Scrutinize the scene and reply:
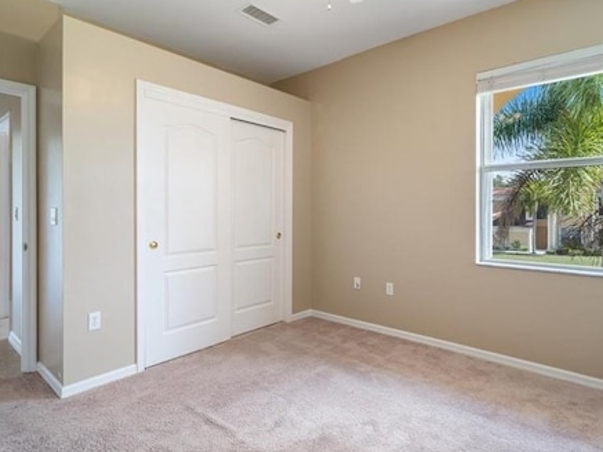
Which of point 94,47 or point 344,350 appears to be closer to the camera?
point 94,47

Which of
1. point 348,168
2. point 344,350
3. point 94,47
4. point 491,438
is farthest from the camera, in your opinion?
point 348,168

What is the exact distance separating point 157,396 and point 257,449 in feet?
3.05

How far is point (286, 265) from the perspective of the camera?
405 cm

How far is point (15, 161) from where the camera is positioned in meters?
3.28

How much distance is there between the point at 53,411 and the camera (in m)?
2.34

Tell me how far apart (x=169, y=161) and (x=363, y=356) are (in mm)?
2285

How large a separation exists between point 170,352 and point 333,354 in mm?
1340

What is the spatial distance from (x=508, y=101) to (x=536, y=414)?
2.30 m

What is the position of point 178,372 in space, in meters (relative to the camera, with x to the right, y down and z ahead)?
(-0.91, 1.11, 2.84)

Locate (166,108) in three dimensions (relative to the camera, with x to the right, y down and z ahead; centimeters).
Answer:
(-107, -95, 300)

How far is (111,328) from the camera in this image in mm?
2750

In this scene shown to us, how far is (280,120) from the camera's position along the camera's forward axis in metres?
3.90

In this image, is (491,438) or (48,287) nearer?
(491,438)

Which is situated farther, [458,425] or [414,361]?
[414,361]

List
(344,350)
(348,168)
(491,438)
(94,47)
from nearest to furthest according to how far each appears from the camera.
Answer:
(491,438), (94,47), (344,350), (348,168)

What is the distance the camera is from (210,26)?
3292mm

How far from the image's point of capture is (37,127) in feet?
9.44

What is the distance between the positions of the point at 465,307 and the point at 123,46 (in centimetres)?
338

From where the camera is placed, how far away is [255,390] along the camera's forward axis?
2520mm

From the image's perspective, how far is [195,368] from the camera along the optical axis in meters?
2.91

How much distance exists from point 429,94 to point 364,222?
1379 mm

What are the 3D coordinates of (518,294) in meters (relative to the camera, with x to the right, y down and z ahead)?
(1.71, 0.53, 2.73)
